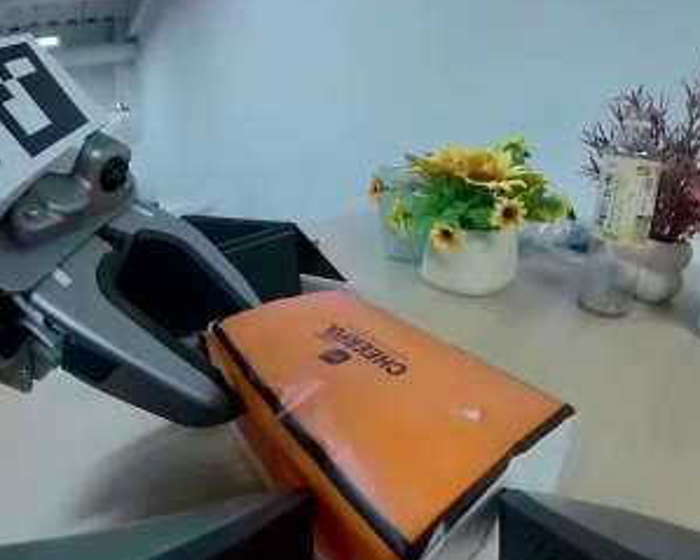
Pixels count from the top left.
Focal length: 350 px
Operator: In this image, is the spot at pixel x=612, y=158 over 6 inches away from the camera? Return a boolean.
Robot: true
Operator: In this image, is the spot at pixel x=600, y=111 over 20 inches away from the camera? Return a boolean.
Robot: true
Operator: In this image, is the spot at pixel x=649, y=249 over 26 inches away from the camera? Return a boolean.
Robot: false
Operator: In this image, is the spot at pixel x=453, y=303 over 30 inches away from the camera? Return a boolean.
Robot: false
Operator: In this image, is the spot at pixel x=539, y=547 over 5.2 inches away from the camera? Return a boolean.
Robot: false
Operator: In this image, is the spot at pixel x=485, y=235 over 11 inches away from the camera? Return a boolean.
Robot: true
